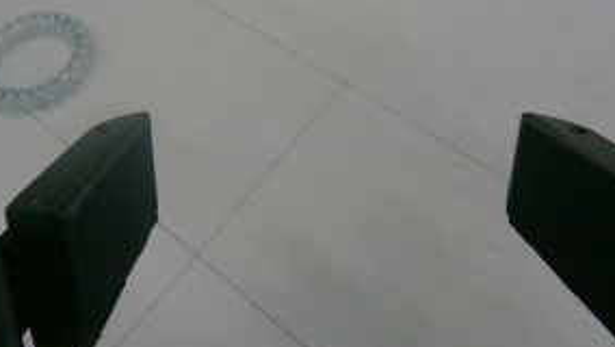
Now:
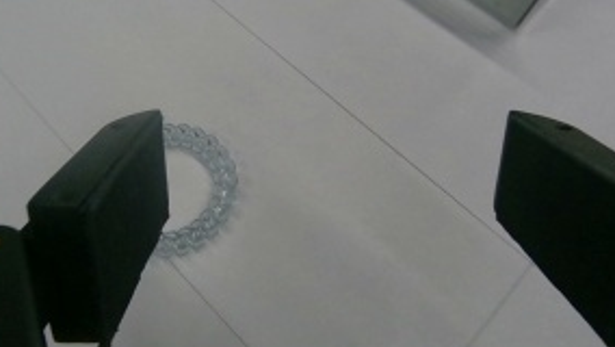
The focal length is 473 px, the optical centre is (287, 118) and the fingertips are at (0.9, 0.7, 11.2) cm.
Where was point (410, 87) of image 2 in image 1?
out of view
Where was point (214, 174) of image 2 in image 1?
[75, 44]
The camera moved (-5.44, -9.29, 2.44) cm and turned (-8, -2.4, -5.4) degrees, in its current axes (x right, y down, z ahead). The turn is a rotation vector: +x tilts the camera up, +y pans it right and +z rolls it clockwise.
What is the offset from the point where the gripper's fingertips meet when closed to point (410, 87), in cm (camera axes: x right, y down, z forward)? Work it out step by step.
Same point in image 1: out of view, so can't triangulate
Estimated depth ≈ 20.2 cm
Right of the camera = (x - centre x) * depth / focal length = (410 - 287) * 20.2 / 473 = 5.3 cm
Down from the camera = (y - centre y) * depth / focal length = (87 - 118) * 20.2 / 473 = -1.3 cm
Offset = (right, down, depth) - fingertips = (5.3, -1.3, 20.2) - (0.9, 0.7, 11.2) = (4.4, -2.0, 9.0) cm
Between the fingers? no
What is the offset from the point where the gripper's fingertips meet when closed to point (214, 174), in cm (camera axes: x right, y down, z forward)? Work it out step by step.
Same point in image 1: (75, 44)
Lens distortion: small
Corrected for the turn = (75, 44) rotated by (8, 2.4, 5.4) degrees = (103, -43)
Parallax in y = -43 - 174 = -217 px
Pixels from centre = -43 - 118 = -161 px
Depth = (focal length * move down - pixels from centre * move ahead) / parallax = (473 * (-9.29) - (-161) * 2.44) / (-217) = (-4394.17 - (-392.84)) / (-217) = -4001.33 / (-217) = 18.4 cm
Right of the camera = (x - centre x) * depth / focal length = (214 - 287) * 18.4 / 473 = -2.8 cm
Down from the camera = (y - centre y) * depth / focal length = (174 - 118) * 18.4 / 473 = 2.2 cm
Offset = (right, down, depth) - fingertips = (-2.8, 2.2, 18.4) - (0.9, 0.7, 11.2) = (-3.7, 1.5, 7.2) cm
Between the fingers? no
